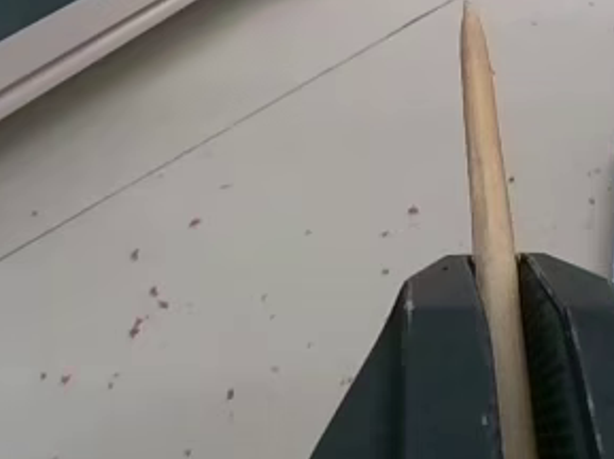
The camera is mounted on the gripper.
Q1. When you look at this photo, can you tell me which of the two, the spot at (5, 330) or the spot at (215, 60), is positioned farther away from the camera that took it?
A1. The spot at (215, 60)

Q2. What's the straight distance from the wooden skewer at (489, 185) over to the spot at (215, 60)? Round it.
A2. 31 centimeters

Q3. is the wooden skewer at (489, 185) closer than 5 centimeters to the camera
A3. No

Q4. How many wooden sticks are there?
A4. Just one

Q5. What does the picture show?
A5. A dark gripper holds a pointed wooden stick over a pale surface scattered with small reddish-brown specks.

